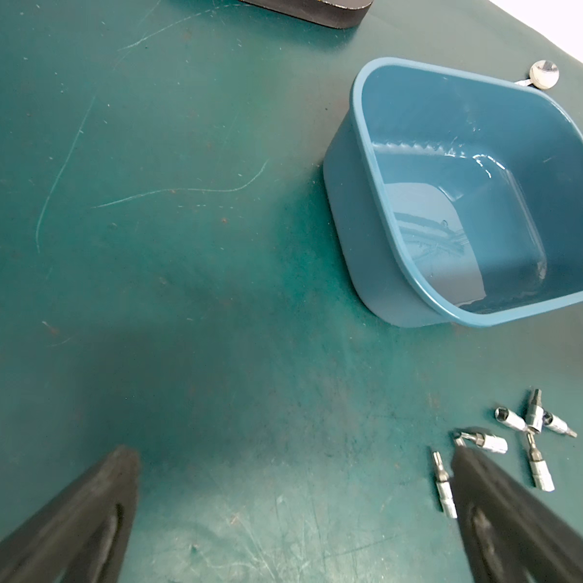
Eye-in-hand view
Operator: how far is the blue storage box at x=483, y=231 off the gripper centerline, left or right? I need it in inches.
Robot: right: 6.3 inches
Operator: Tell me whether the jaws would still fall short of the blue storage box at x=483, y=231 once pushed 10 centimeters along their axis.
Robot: yes
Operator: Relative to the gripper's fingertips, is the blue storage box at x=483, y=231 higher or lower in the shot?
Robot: higher
